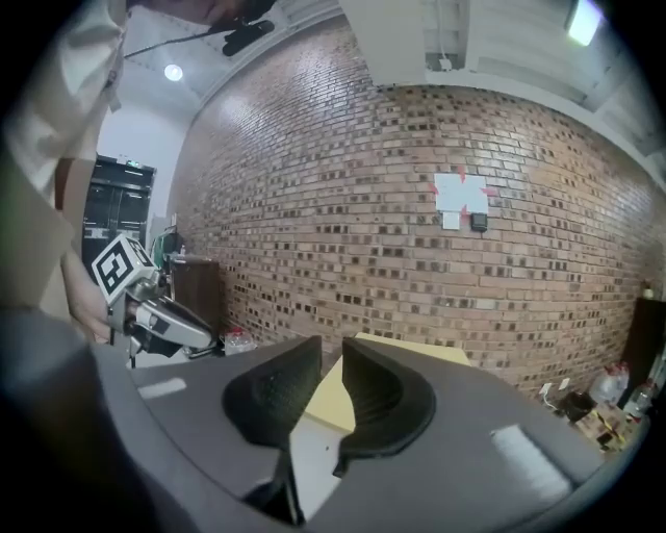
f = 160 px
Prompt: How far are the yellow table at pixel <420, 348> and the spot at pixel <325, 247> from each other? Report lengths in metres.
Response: That's roughly 0.814 metres.

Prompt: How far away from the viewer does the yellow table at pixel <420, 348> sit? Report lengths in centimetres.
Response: Somewhere near 71.6 centimetres.

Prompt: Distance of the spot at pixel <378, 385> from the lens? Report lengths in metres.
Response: Somewhere near 0.068 metres.

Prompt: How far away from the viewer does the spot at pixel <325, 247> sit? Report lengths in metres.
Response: 0.998 metres, roughly.

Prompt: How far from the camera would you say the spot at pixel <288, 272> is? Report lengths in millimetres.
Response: 1121 millimetres.

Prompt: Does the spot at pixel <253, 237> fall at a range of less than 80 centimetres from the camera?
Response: no

